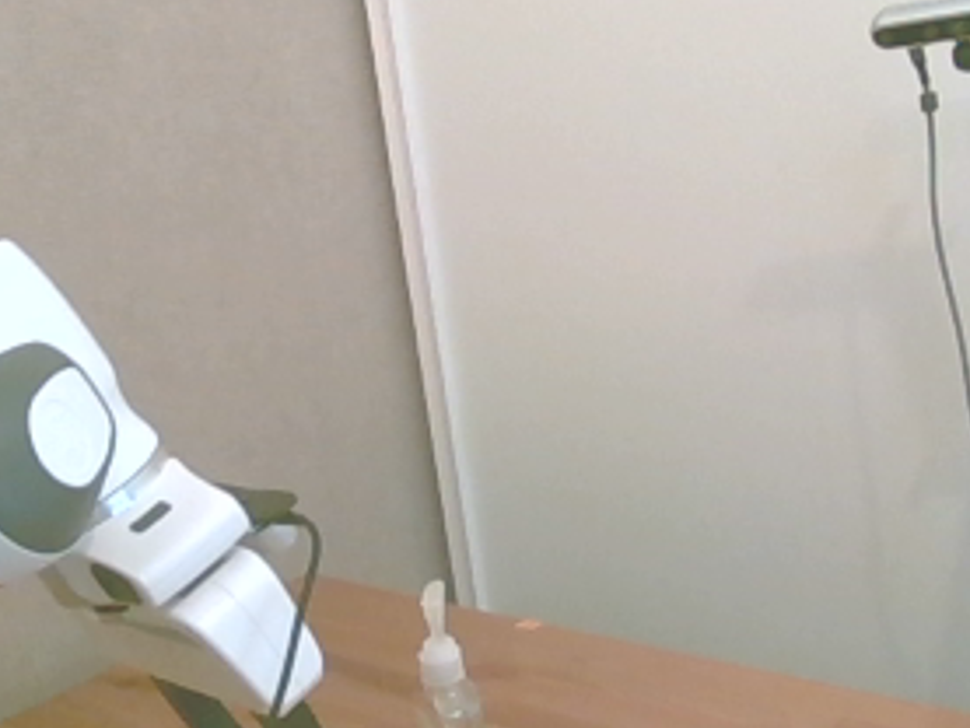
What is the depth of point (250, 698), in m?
0.678
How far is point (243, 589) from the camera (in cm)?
65.6
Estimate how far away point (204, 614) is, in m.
0.646
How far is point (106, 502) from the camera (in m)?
0.667
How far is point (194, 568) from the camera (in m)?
0.644
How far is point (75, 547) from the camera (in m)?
0.665
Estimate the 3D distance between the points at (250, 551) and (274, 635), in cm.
4.2
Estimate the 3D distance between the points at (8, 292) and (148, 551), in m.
0.134
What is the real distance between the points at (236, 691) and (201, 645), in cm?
2.9
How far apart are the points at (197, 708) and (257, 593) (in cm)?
16.4
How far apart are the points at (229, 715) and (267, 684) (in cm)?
16.0
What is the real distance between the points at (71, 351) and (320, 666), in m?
0.191
